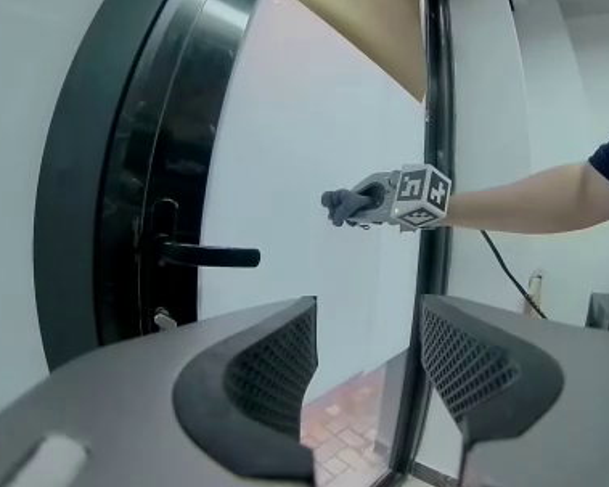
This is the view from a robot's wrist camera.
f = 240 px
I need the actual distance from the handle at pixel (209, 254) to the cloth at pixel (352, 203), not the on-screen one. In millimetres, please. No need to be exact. Roughly 250 millimetres.
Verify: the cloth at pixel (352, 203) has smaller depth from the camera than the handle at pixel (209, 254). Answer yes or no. No.
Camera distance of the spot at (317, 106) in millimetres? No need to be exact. Roughly 412 millimetres.
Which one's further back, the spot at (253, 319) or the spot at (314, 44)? The spot at (314, 44).
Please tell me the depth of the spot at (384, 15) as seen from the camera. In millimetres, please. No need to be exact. Roughly 446 millimetres.
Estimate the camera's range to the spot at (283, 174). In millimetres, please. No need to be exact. Roughly 404 millimetres.
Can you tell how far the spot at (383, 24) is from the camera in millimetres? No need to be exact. Roughly 452 millimetres.
